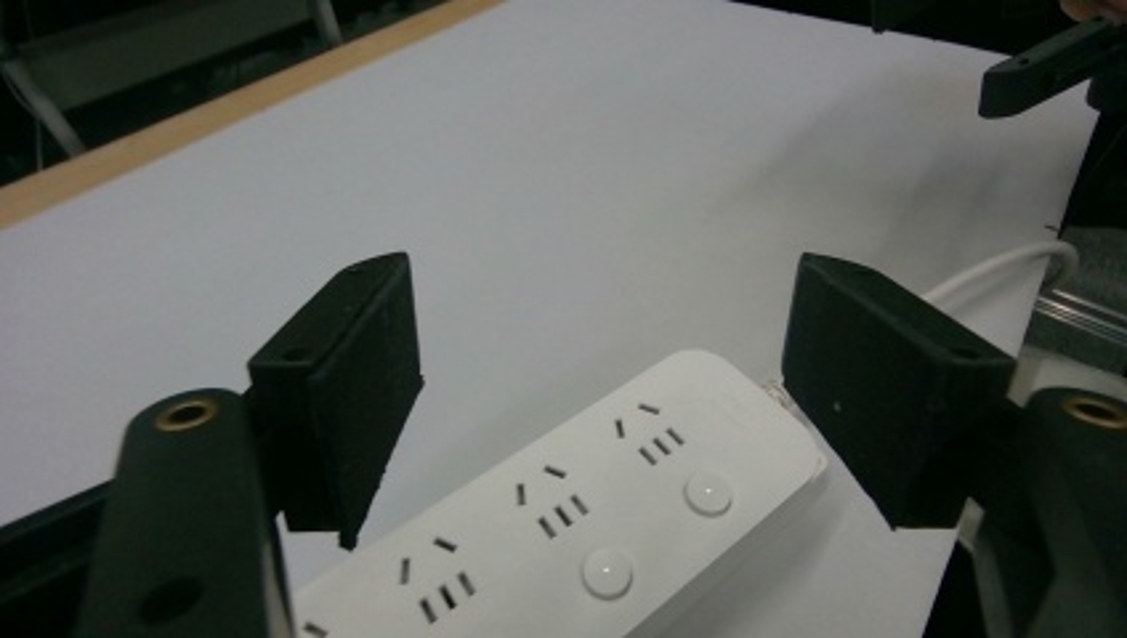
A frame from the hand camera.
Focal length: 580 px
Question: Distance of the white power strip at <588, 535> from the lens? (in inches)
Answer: Roughly 7.0 in

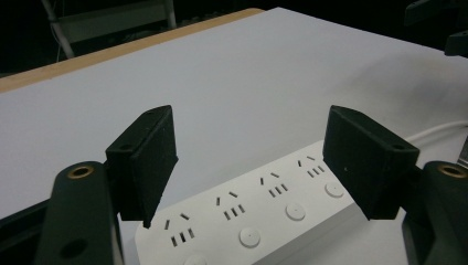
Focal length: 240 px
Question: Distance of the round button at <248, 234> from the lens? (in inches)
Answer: Roughly 6.7 in

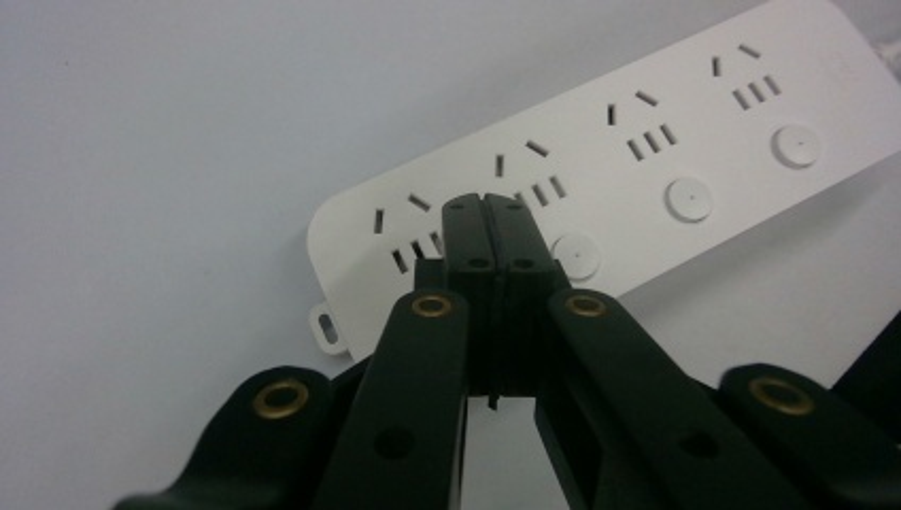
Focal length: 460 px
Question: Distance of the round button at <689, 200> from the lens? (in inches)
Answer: Roughly 5.6 in

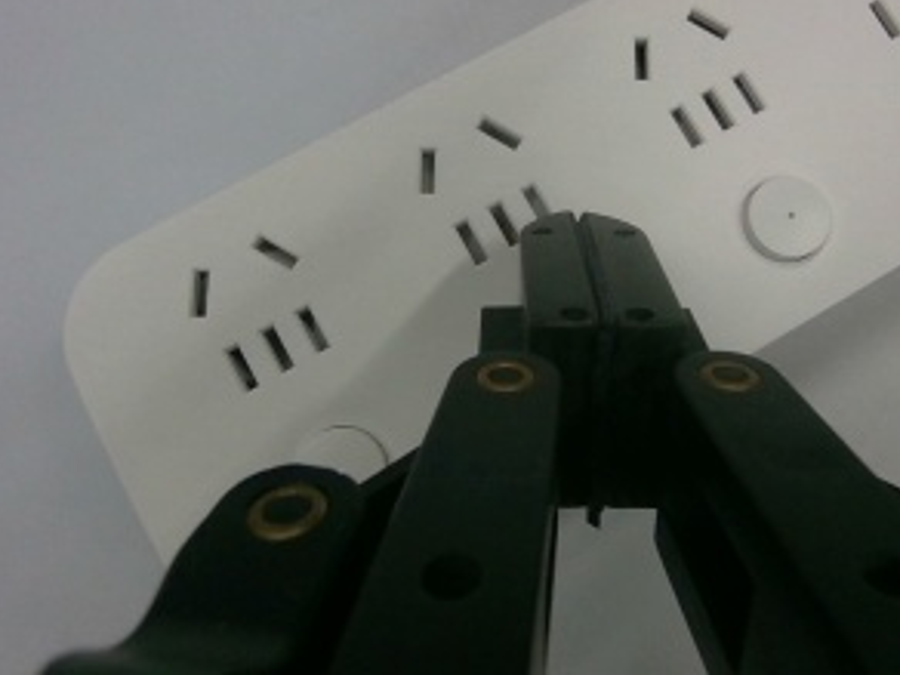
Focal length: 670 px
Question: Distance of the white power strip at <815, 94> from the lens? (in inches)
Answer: Roughly 4.5 in

